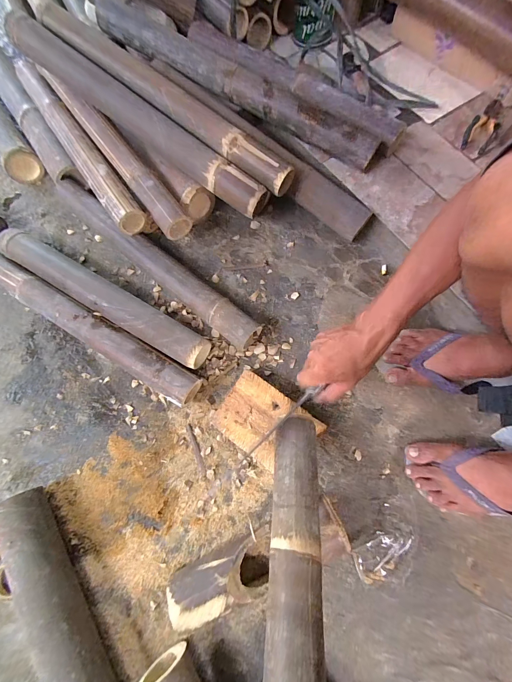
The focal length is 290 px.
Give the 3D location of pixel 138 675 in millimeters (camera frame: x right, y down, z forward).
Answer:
(-177, 504, 442)

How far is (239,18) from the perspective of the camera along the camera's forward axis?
0.632 m

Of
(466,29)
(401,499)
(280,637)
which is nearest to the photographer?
(280,637)

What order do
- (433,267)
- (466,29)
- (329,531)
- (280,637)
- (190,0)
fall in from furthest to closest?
(190,0), (466,29), (329,531), (433,267), (280,637)

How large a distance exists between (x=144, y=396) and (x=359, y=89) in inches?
30.72

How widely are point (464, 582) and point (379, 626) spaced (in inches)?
5.78

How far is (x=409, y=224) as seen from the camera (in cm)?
58.1

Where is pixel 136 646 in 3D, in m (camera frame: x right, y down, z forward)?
(-0.186, 0.477, 0.459)

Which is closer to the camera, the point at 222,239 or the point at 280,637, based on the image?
the point at 280,637

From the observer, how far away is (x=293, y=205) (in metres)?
0.637

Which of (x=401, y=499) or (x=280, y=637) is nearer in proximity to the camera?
(x=280, y=637)

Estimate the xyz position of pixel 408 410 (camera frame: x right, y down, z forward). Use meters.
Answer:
(0.273, 0.125, 0.524)

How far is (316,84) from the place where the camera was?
1.990 feet

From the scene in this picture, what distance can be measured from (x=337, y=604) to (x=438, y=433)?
1.048 ft

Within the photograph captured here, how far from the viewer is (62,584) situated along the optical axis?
0.432 metres

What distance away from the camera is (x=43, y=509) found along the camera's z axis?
0.471 metres

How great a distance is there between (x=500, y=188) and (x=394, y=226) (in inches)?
17.74

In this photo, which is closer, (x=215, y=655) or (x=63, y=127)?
(x=215, y=655)

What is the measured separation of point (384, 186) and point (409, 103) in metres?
0.211

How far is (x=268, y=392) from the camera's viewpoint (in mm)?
504

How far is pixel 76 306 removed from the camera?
553mm

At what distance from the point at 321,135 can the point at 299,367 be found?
45.8 cm

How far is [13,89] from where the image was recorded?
2.300 feet
